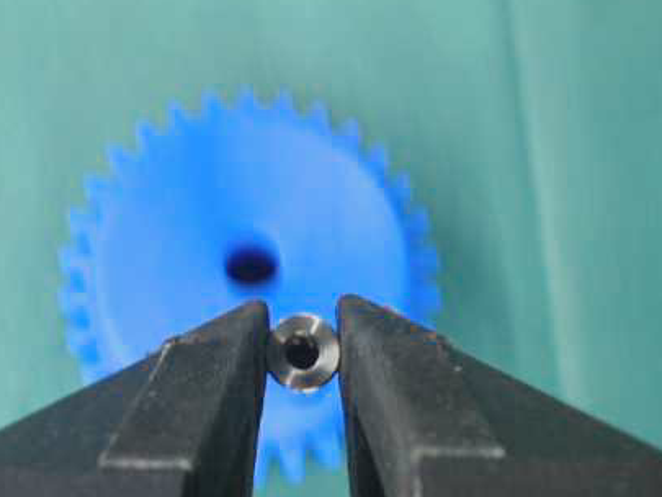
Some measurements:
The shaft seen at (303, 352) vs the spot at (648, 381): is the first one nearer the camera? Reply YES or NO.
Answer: YES
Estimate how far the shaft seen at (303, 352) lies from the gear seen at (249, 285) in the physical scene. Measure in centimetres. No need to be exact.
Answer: around 9 centimetres
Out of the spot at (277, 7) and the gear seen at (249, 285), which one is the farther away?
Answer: the spot at (277, 7)
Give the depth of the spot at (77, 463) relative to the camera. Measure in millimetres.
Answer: around 85 millimetres
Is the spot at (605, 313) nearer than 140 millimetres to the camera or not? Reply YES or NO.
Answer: NO
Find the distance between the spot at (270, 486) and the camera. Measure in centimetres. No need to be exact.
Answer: around 27 centimetres
